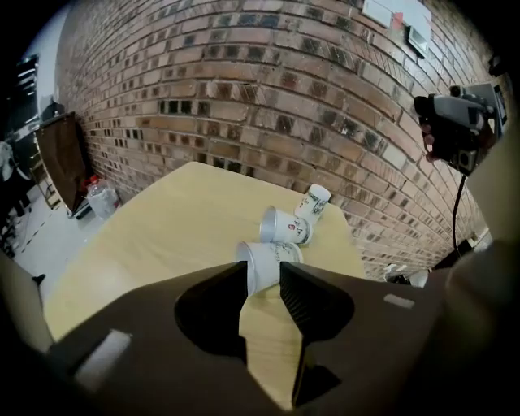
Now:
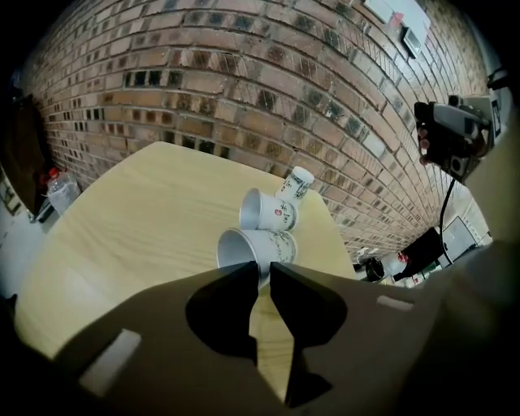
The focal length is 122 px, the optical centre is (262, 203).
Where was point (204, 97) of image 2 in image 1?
[230, 124]
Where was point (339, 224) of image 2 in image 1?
[363, 239]
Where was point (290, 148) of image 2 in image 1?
[309, 166]
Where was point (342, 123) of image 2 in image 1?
[359, 139]
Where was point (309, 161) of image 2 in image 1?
[329, 177]
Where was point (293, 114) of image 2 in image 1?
[310, 134]
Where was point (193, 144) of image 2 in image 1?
[223, 164]
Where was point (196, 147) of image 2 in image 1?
[225, 167]
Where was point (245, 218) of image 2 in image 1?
[265, 231]
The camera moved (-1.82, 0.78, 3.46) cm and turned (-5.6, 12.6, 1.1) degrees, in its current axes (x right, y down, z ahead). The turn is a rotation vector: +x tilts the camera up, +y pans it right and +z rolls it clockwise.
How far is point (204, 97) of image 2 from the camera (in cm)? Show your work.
Match in image 1: (230, 124)
Lens distortion: too large to triangulate
Estimated depth ≈ 24.5 cm
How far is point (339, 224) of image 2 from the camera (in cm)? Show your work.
Match in image 1: (363, 239)
Lens distortion: too large to triangulate
Estimated depth ≈ 61.9 cm
